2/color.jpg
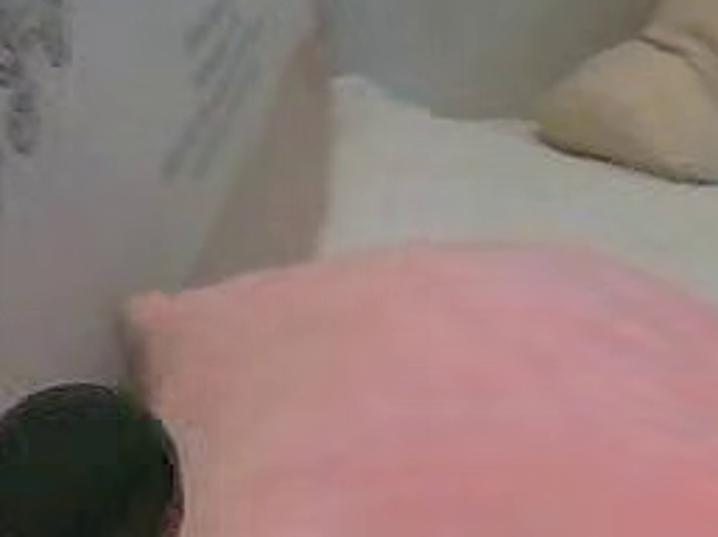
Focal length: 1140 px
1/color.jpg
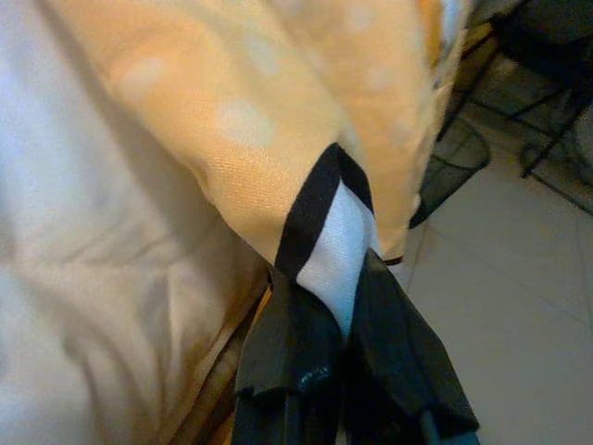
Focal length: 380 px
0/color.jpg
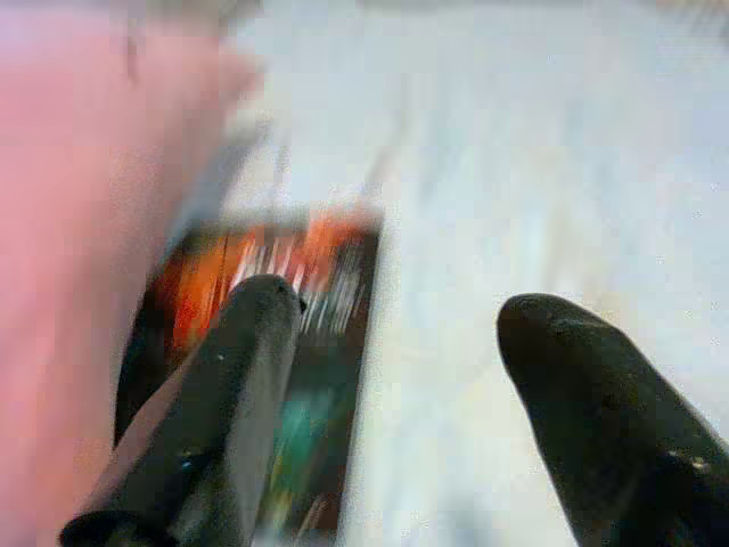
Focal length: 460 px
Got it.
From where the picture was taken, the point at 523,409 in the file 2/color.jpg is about 275 millimetres away.
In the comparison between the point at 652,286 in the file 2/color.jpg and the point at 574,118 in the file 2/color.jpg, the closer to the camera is the point at 652,286 in the file 2/color.jpg.
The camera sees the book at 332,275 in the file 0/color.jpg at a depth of 282 millimetres.
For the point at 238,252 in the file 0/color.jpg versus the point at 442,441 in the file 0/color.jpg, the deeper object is the point at 238,252 in the file 0/color.jpg.
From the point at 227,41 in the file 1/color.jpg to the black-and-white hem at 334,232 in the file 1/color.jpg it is 44 millimetres.
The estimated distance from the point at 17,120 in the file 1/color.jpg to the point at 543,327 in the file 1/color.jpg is 1076 millimetres.
